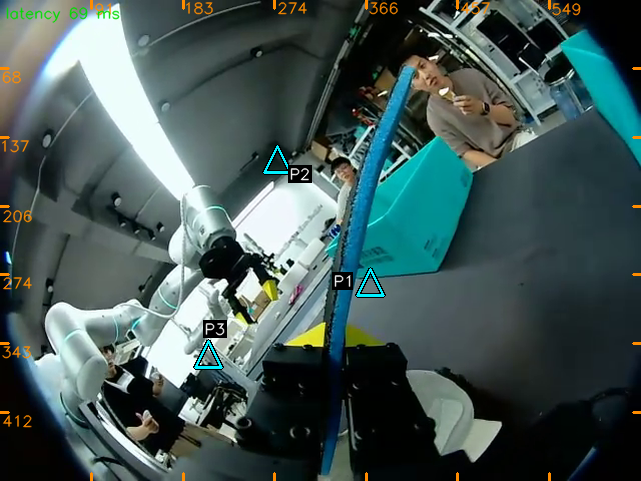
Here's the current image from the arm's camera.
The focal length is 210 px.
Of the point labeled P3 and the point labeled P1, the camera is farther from the point labeled P3.
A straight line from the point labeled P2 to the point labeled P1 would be 5.18 meters long.
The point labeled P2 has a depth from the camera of 4.92 meters.
